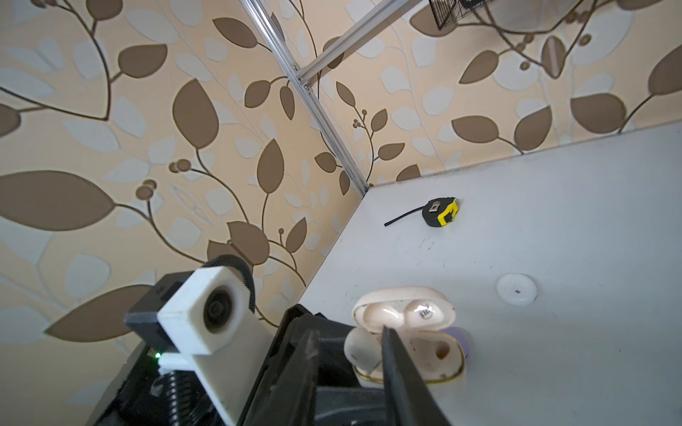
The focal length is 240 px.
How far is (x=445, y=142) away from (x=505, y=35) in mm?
254

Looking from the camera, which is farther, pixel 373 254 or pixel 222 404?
pixel 373 254

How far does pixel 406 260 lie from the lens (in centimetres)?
53.1

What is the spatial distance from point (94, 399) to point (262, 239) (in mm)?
393

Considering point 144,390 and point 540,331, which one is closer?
point 144,390

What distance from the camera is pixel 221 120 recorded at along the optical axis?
23.85 inches

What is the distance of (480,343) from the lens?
1.105 ft

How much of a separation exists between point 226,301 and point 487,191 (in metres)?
0.574

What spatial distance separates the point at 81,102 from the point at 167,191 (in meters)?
0.192

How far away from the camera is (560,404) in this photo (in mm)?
254

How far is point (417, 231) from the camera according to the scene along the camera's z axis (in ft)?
1.895

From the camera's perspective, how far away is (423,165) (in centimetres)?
76.2

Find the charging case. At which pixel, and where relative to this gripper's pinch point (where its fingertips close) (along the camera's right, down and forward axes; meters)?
[432, 359], offset (0.040, 0.016, 0.017)

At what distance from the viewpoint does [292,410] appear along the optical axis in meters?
0.061

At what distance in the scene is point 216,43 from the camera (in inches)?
24.16

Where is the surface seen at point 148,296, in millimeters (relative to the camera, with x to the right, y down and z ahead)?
(-110, 46, 132)

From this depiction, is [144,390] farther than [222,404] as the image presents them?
Yes

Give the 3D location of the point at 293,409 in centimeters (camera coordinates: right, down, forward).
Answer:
(-1.4, 4.8, 6.1)
